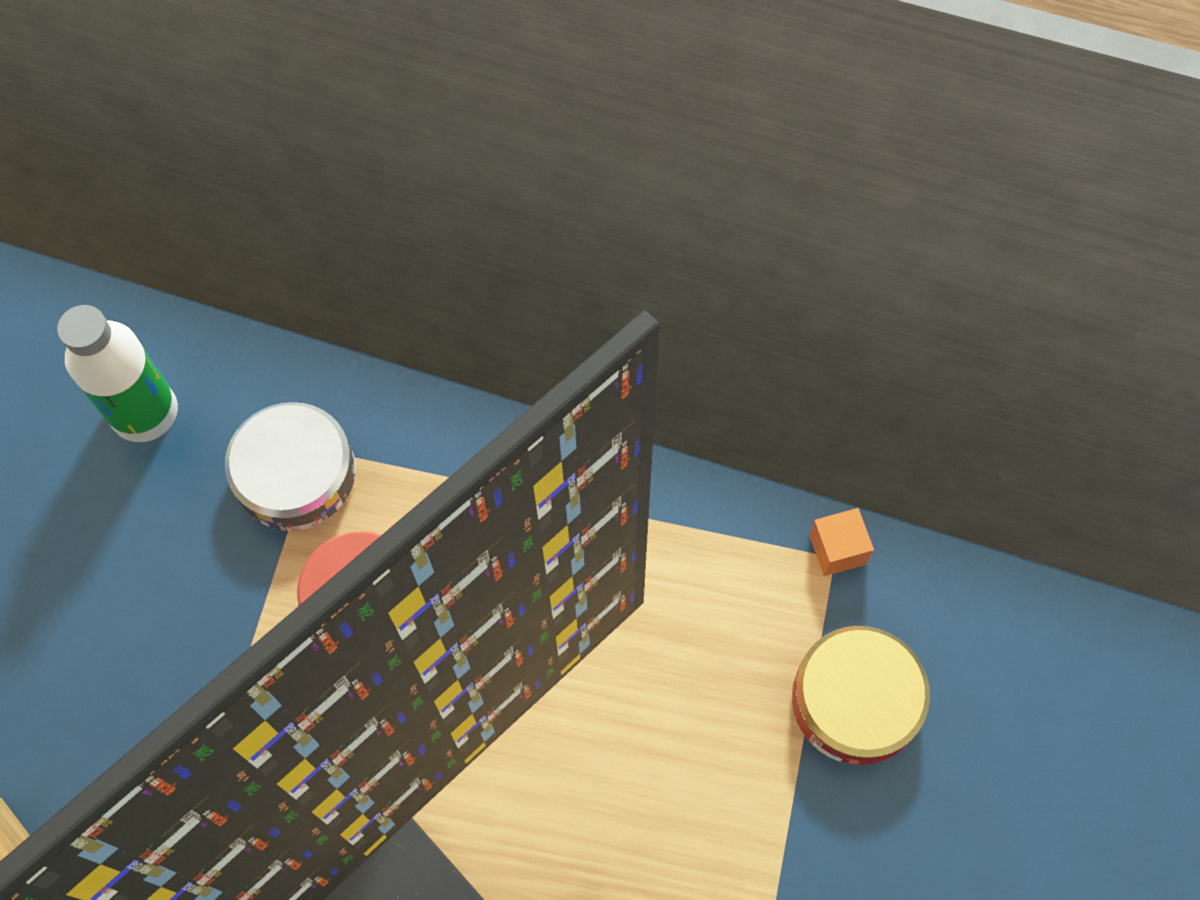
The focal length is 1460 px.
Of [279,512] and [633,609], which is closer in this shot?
[633,609]

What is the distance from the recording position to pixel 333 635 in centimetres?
52.0

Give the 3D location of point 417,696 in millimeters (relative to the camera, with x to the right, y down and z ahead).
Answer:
(-82, 110, 655)

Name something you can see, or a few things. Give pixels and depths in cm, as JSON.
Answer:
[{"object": "can", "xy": [290, 466], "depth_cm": 99.4}]

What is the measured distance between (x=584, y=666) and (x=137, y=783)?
1.675 ft

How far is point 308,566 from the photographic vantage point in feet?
2.873

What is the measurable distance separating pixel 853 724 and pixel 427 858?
28.0 centimetres

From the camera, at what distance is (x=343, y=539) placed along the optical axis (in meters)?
0.882

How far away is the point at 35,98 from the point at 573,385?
1.095 metres

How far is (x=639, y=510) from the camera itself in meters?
0.711

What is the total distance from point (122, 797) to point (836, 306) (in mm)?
903

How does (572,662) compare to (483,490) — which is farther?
(572,662)

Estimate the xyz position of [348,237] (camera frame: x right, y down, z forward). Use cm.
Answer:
(-25.3, -21.4, 147.3)

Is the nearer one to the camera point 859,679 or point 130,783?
point 130,783

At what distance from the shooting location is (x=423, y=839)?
92.2cm

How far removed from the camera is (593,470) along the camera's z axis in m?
0.608

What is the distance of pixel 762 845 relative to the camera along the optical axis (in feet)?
3.046

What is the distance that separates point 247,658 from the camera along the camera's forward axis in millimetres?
492
